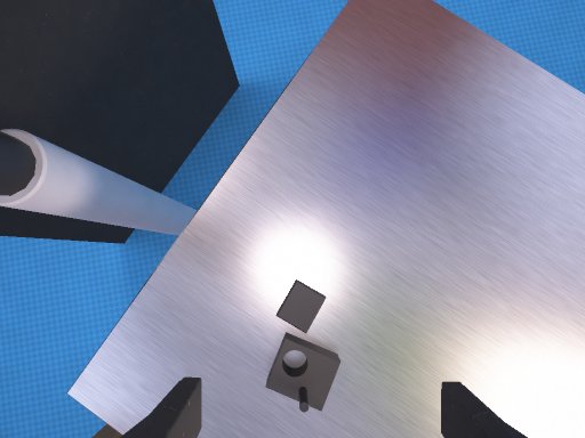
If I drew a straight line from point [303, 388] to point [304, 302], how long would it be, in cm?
About 8 centimeters.
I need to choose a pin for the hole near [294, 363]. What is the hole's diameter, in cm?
About 3 centimeters.
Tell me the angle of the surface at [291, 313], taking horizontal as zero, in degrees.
About 0°.
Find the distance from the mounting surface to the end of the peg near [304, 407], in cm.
About 4 centimeters.
